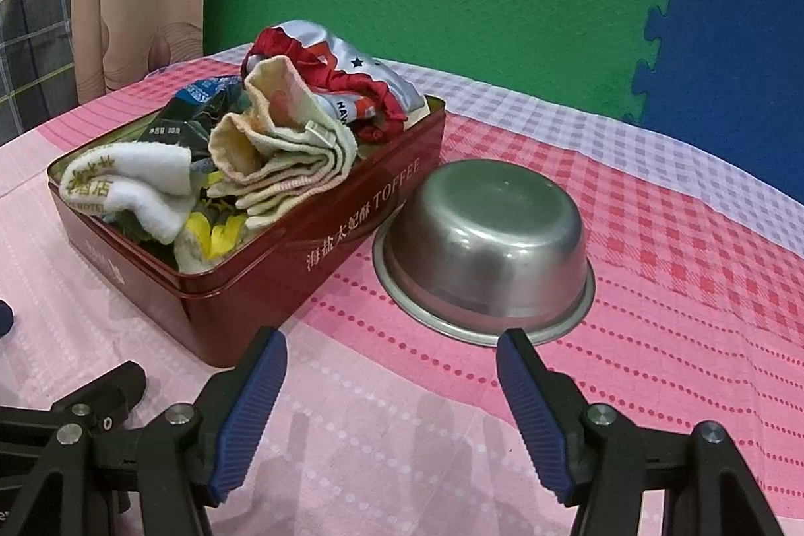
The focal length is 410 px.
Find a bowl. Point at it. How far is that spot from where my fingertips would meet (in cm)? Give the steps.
Where the fingertips would meet: at (394, 334), depth ≈ 12.9 cm
Bowl: at (483, 251), depth ≈ 17.6 cm
Forward = object depth - fingertip depth = 17.6 - 12.9 = 4.7 cm
Right of the fingertips ≈ 4.0 cm
Down from the fingertips ≈ -2.4 cm
Straight-line distance = √(forward² + right² + down²) = √(4.7² + 4.0² + (-2.4)²) = 6.6 cm
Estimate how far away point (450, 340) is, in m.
0.178
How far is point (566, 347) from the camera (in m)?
0.175
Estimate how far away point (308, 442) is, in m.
0.132
